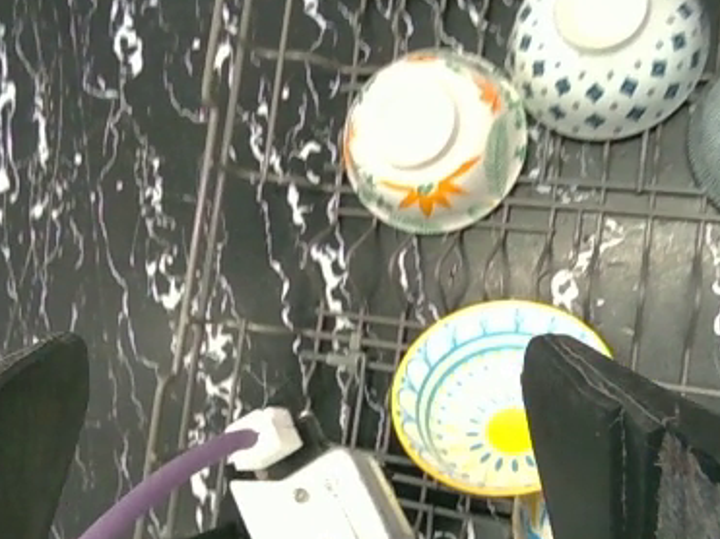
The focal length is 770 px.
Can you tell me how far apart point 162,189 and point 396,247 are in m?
0.196

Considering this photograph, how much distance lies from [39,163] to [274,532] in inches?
18.82

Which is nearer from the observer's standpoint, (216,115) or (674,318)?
(674,318)

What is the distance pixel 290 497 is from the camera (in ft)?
0.834

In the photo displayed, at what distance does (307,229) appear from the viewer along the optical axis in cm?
54.0

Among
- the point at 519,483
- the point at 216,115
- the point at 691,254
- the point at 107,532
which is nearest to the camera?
the point at 107,532

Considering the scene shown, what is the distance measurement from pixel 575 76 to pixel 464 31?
110 mm

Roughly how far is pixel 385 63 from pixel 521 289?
0.183 meters

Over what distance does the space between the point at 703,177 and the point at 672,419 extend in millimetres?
381

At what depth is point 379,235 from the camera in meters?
0.522

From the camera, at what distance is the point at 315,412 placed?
0.526 metres

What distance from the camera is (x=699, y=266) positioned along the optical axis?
0.451 m

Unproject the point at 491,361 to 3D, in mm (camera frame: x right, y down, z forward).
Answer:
(80, 56, 465)

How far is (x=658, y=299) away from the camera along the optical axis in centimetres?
45.8

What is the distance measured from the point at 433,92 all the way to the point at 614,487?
0.370m

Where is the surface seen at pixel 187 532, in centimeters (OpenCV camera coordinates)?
(-12.5, 19.1, 55.3)

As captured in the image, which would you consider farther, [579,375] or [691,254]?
[691,254]

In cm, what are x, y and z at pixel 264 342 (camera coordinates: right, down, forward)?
(-6.8, 5.2, 54.5)

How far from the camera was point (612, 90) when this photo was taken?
426 millimetres

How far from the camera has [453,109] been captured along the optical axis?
1.454 ft

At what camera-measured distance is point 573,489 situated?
0.401ft

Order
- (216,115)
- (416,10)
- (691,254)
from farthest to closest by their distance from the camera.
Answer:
(216,115) > (416,10) > (691,254)

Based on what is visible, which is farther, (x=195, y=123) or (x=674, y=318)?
(x=195, y=123)
